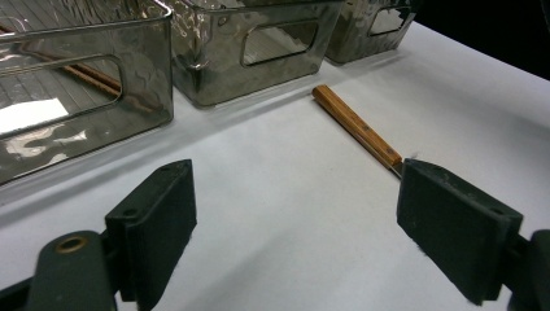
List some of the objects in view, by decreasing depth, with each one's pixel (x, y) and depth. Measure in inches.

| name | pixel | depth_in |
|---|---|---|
| clear gray plastic bin | [363, 29] | 12.1 |
| wooden handled tool | [326, 97] | 9.8 |
| clear gray plastic bin | [78, 77] | 8.4 |
| clear gray plastic bin | [223, 51] | 7.7 |

